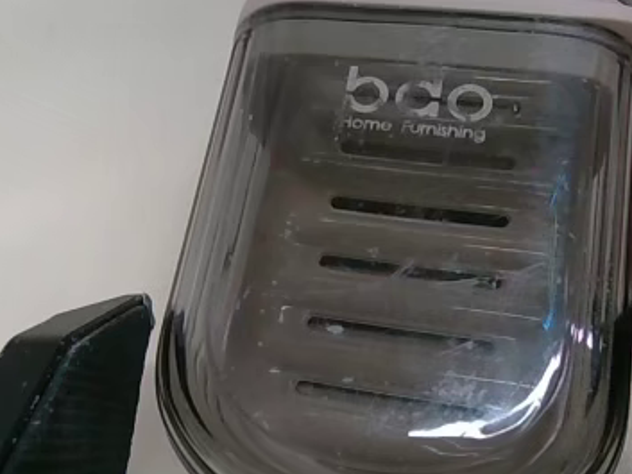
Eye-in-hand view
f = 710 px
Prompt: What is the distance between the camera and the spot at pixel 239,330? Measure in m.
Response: 0.094 meters.

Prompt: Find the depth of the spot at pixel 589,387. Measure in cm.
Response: 8.8 centimeters.

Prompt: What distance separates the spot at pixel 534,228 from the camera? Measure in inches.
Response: 3.7 inches.

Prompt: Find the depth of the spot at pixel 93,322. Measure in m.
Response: 0.086 meters.

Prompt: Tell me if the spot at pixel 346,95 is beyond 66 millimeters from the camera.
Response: Yes.

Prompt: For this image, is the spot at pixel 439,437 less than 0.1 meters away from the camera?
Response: Yes.

